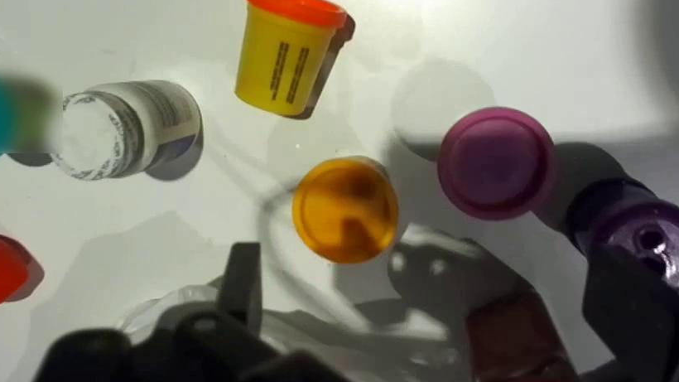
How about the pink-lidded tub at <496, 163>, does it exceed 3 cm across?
yep
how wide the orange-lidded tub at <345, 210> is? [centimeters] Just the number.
5.1
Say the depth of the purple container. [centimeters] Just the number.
25.2
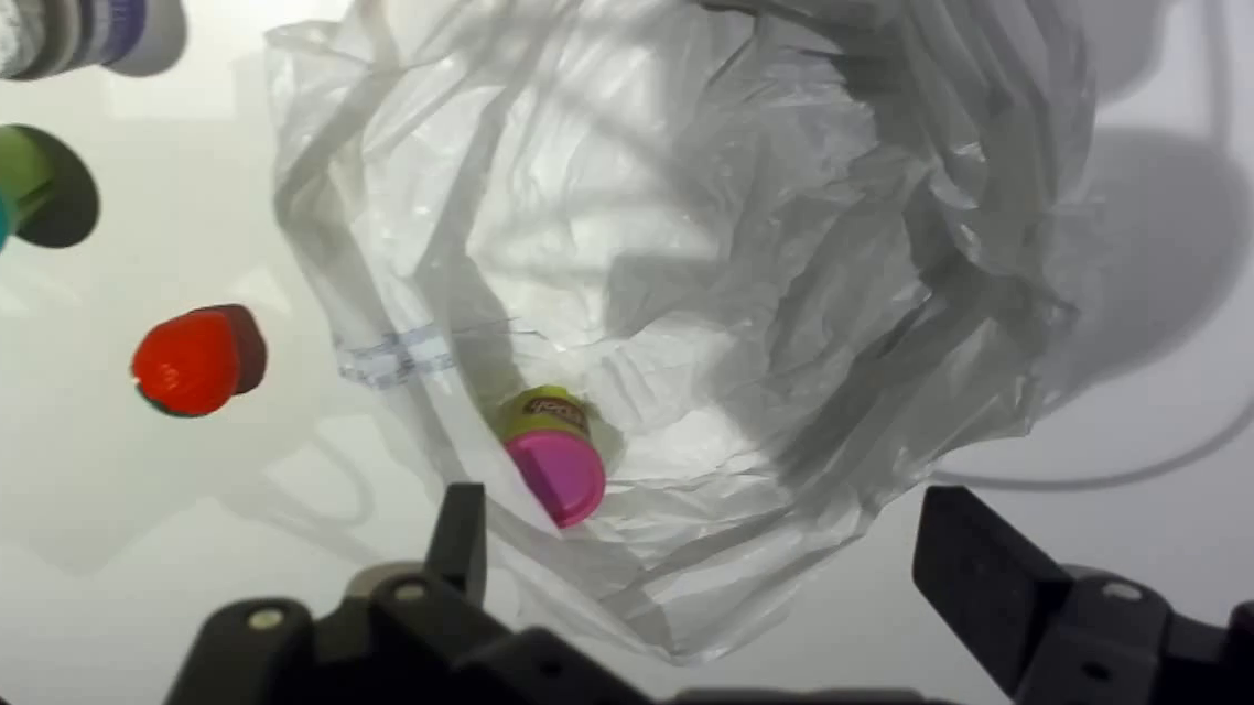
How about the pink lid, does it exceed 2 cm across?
yep
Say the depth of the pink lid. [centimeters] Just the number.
34.5
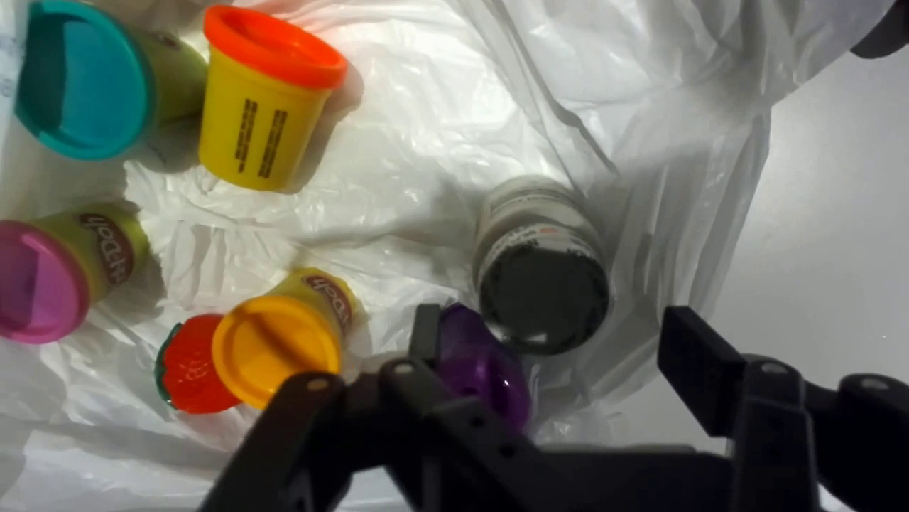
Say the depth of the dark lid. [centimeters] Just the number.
15.6
